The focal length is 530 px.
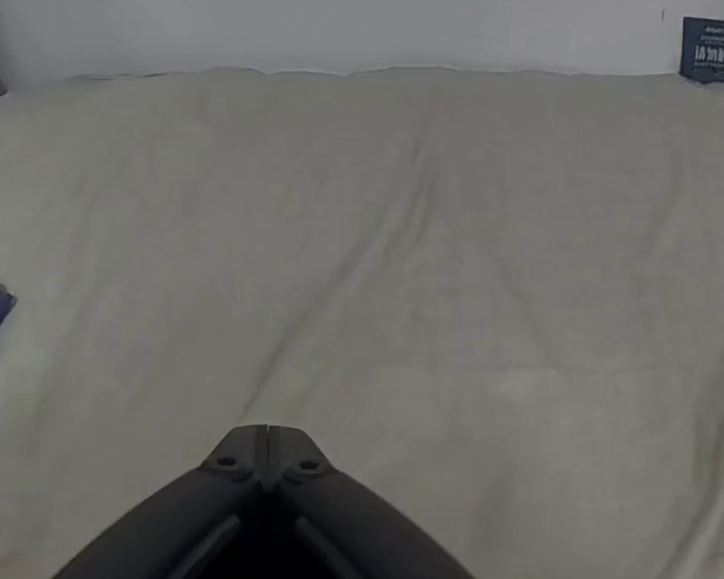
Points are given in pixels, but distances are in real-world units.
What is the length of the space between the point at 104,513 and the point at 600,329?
344 mm

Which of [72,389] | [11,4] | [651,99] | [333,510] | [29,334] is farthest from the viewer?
[11,4]

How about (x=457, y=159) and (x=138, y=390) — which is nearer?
(x=138, y=390)

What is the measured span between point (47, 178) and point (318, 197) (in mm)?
395

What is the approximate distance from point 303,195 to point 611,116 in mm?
476

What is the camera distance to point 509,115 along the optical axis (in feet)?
2.358

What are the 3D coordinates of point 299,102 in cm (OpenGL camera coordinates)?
(-9.6, 30.1, -81.5)

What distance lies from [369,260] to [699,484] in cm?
30.2

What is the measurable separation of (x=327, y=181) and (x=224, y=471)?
505mm

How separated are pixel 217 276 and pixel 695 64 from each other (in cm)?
105.2

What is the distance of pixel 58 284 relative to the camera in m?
0.431

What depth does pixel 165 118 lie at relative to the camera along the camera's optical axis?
0.788 metres

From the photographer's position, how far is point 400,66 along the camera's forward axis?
1.059m

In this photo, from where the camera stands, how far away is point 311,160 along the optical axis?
24.40 inches

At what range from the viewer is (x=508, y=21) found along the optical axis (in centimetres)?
96.0

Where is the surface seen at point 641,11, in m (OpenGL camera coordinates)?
(0.590, 0.523, -0.890)

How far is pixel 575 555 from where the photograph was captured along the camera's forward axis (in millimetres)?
246

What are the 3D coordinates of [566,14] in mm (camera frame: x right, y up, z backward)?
(432, 526, -927)

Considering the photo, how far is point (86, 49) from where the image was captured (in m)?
1.156

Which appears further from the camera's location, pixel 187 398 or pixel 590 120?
pixel 590 120

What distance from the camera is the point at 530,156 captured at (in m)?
0.597

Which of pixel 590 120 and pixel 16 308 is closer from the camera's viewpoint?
pixel 16 308

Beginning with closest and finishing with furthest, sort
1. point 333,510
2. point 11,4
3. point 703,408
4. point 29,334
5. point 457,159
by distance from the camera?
point 333,510 → point 703,408 → point 29,334 → point 457,159 → point 11,4
